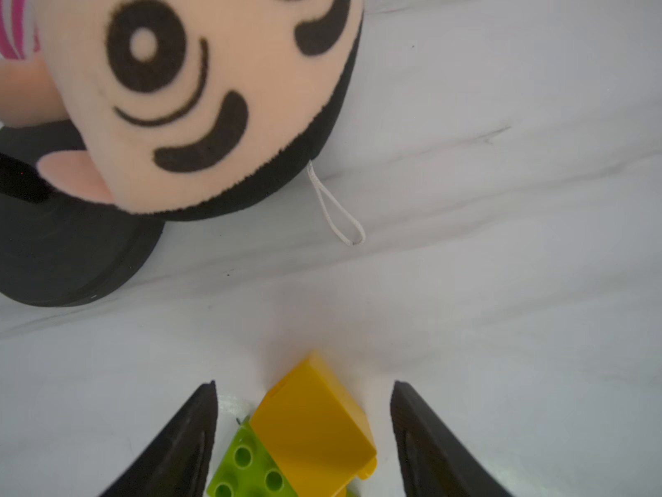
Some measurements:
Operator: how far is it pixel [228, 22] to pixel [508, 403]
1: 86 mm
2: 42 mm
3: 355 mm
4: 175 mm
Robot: 4
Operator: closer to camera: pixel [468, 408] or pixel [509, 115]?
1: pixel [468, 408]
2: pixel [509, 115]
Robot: 1
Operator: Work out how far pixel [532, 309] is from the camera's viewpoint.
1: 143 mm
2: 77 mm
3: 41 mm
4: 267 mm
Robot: 1
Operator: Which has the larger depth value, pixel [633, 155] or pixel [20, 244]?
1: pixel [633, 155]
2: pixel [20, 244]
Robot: 1
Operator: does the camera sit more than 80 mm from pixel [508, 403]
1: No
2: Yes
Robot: 2
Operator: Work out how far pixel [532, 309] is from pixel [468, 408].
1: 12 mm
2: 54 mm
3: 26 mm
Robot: 2
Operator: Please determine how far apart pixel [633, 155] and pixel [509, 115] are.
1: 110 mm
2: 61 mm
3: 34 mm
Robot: 2
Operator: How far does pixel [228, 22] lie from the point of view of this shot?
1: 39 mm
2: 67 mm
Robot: 2
